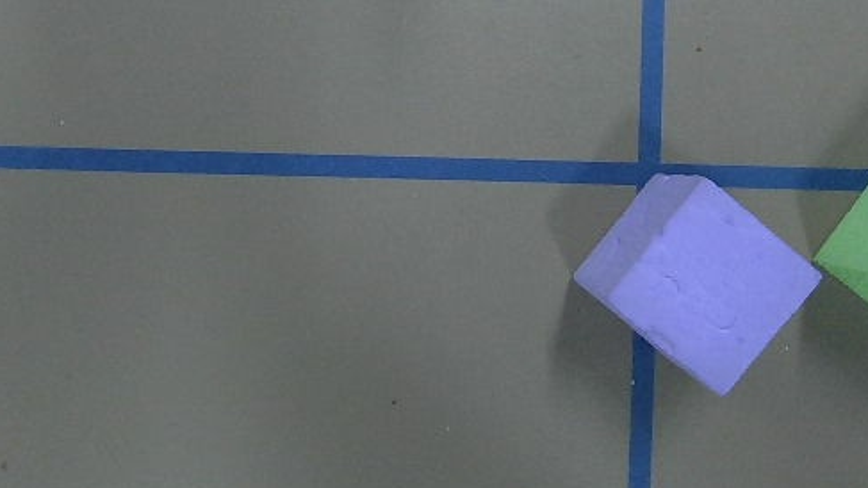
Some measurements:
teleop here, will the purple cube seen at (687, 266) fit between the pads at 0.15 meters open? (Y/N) Y
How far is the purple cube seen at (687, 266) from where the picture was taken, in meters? about 0.307 meters
